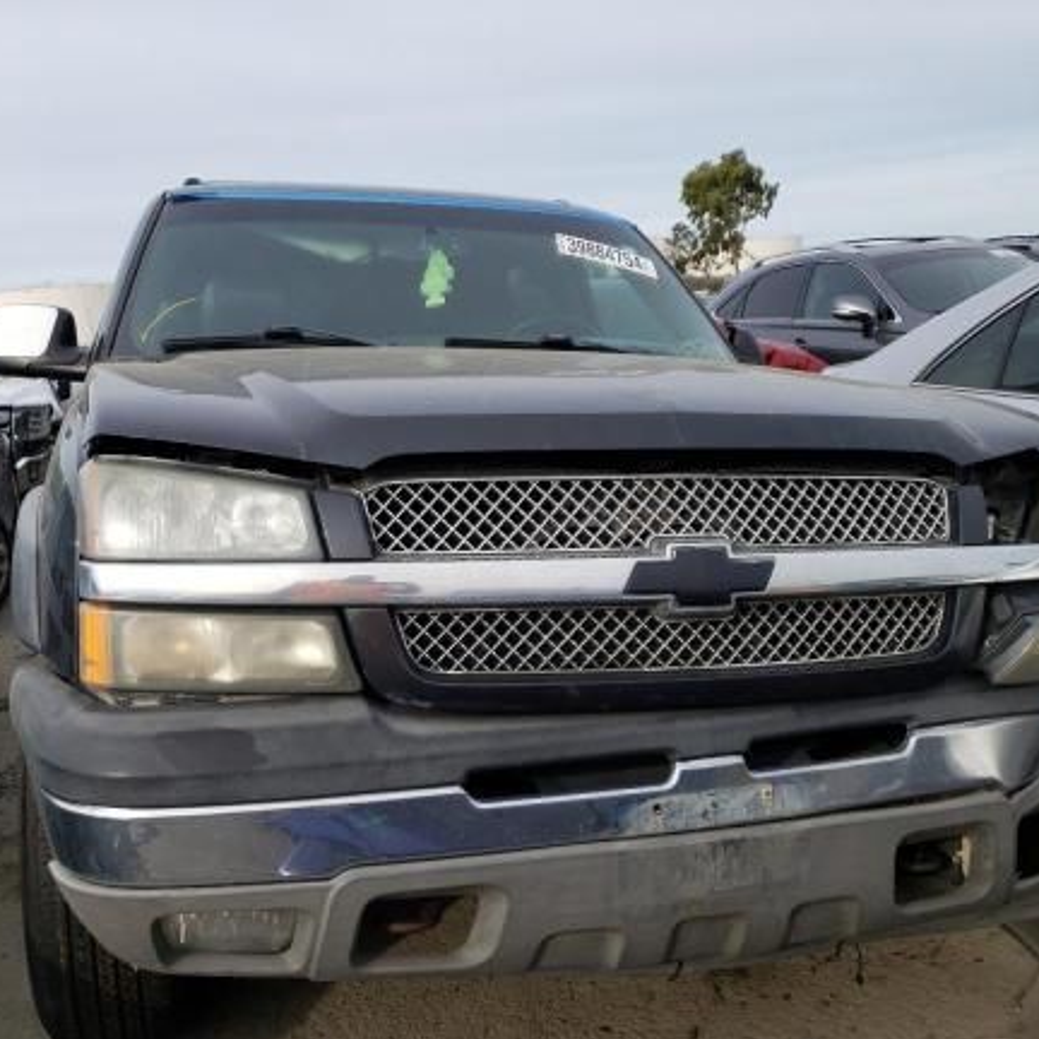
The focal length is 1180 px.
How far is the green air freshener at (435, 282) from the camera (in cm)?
323.6
